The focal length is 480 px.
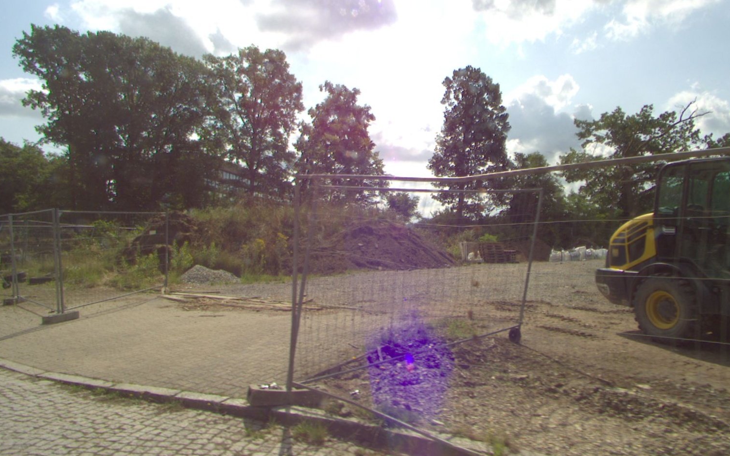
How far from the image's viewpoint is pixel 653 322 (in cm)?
653

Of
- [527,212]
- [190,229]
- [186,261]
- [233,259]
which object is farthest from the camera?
[527,212]

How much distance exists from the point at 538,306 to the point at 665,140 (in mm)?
48796

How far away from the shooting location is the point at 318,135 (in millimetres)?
64122

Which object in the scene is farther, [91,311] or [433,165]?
[433,165]

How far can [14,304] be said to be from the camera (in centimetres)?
1090

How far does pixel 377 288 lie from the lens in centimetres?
1248

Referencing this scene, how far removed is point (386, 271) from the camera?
18527mm

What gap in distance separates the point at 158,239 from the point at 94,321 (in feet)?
34.0

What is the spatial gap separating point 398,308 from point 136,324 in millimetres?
4515

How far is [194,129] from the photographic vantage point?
73727 millimetres

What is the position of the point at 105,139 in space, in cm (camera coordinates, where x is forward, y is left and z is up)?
(6200, 3235, 1066)

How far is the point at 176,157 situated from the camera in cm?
6328

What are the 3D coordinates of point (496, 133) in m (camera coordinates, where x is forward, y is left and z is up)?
(57.03, -15.98, 11.02)

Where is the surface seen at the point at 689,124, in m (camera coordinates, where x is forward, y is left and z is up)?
(54.23, -38.46, 11.79)

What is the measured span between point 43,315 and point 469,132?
53025mm

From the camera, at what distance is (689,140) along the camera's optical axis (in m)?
47.8

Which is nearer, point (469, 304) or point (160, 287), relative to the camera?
point (469, 304)

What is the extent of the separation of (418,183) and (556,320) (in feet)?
19.5

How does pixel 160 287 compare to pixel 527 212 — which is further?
pixel 527 212

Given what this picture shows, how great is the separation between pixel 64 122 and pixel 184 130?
1433 cm

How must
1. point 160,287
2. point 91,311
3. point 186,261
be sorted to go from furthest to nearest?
point 186,261
point 160,287
point 91,311

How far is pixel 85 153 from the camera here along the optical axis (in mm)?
71327
